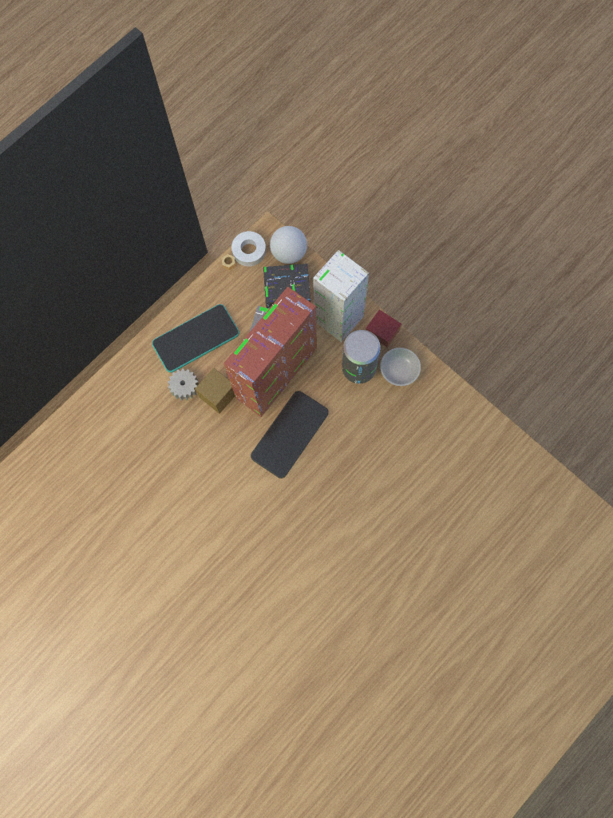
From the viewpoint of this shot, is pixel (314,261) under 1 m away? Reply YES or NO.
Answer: NO.
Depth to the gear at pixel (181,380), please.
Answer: 1.56 m.
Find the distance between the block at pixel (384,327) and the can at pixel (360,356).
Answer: 0.14 m.
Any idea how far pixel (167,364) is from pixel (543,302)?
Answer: 1.18 m.
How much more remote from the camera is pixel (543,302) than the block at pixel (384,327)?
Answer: 0.71 m.
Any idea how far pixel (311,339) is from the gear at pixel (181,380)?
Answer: 0.26 m.
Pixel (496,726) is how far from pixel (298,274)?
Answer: 0.90 m.
